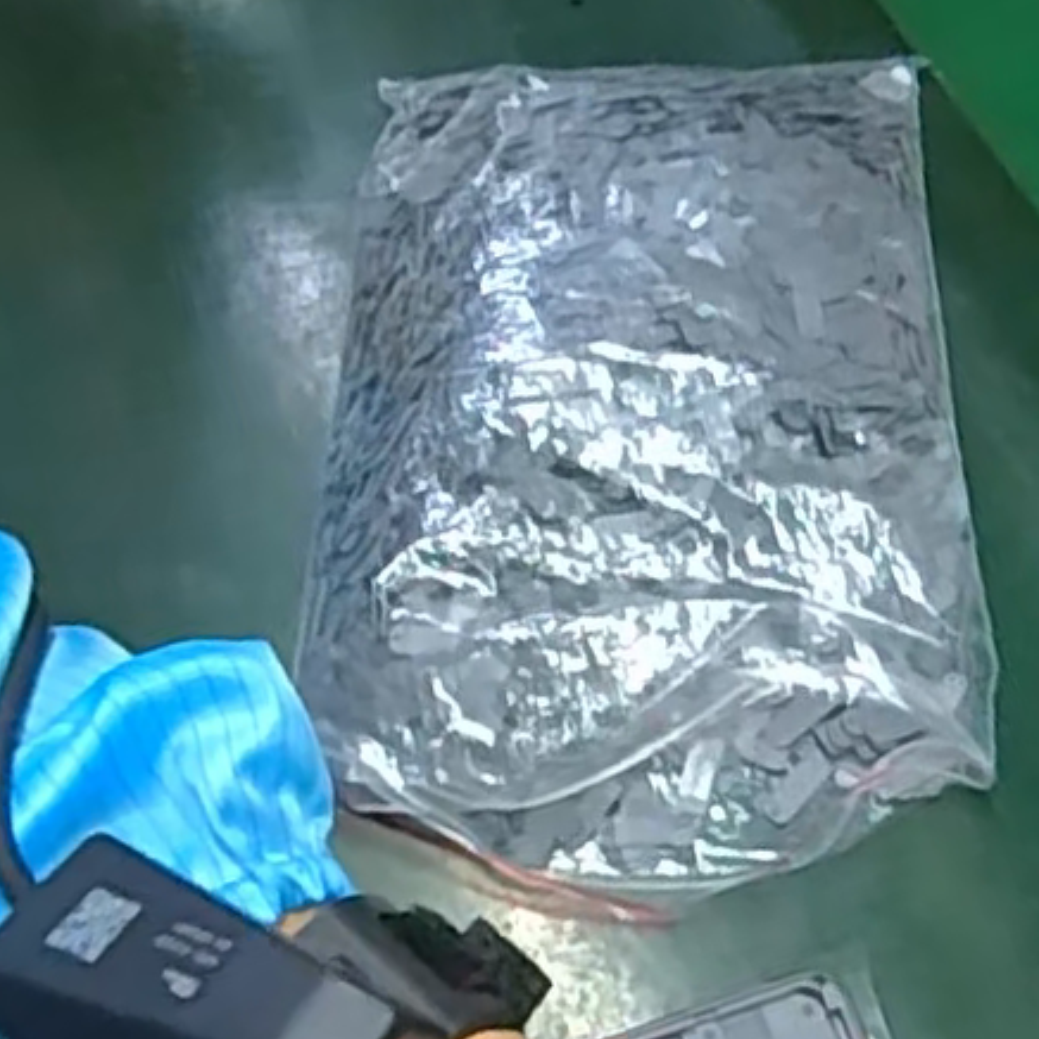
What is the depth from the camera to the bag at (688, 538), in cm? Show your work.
Opposite edges: (645, 68), (645, 916)
Actual size across the line of sight ≈ 24.4 cm
Size in pixels = 916 - 68 = 848 px
Focal length ≈ 1450 px
Depth = focal length · actual size / size in pixels = 1450 · 24.4 / 848 = 41.7 cm
